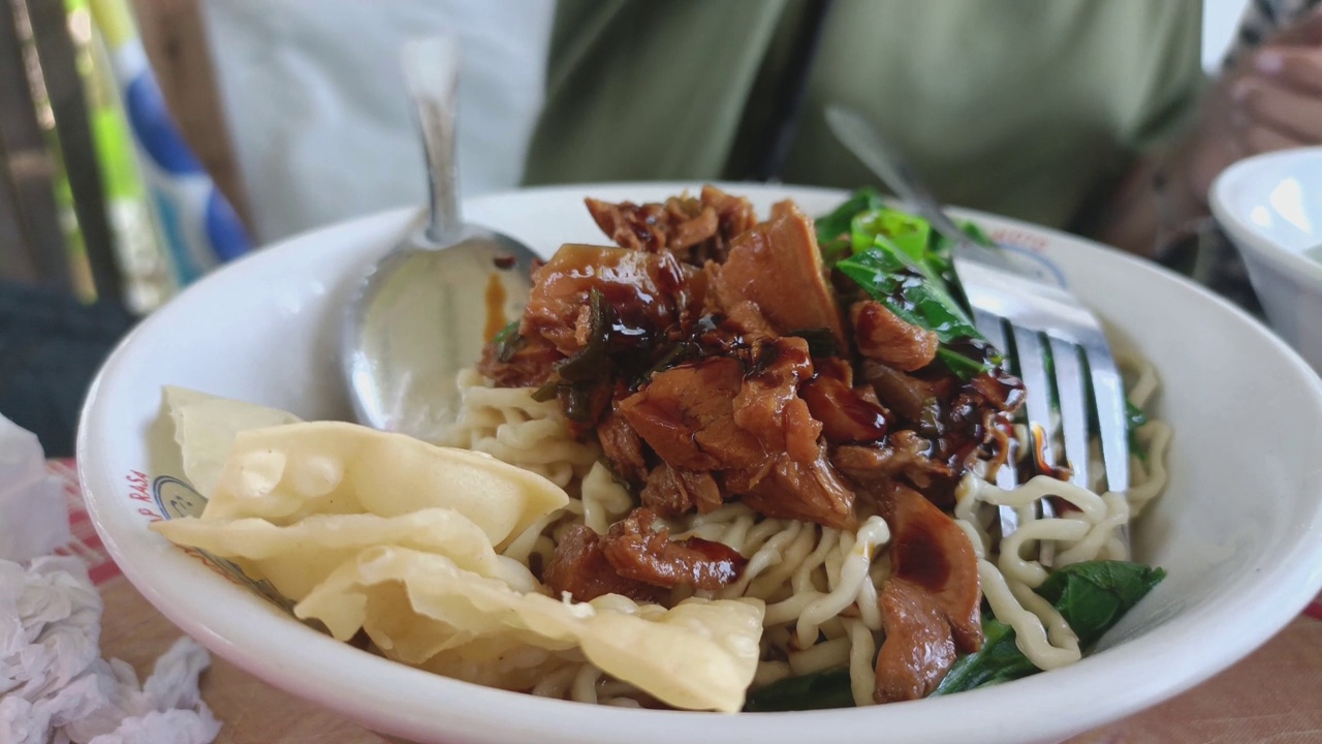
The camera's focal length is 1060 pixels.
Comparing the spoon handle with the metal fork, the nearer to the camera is the metal fork.
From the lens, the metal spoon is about 22 cm away.
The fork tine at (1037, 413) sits 18 cm from the camera.
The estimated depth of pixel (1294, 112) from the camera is 26 cm.
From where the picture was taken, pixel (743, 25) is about 30 cm away.
